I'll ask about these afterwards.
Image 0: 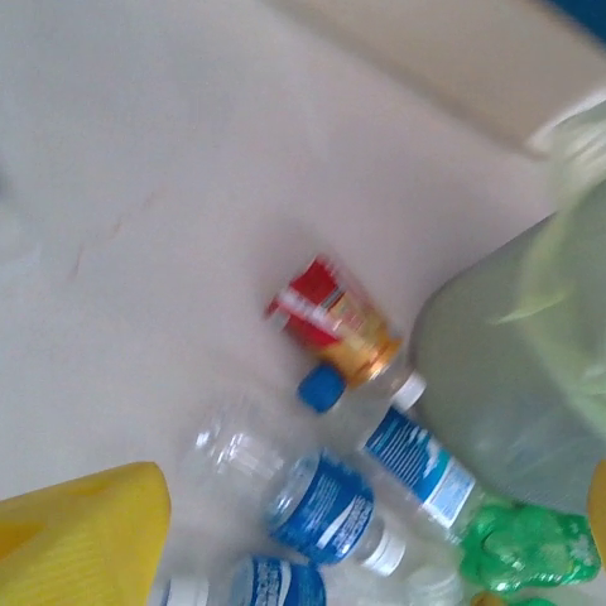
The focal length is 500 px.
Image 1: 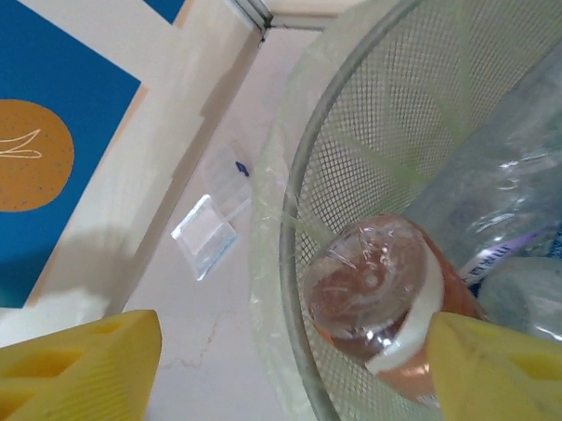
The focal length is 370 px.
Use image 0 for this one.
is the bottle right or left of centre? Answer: right
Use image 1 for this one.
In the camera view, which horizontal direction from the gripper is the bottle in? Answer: right
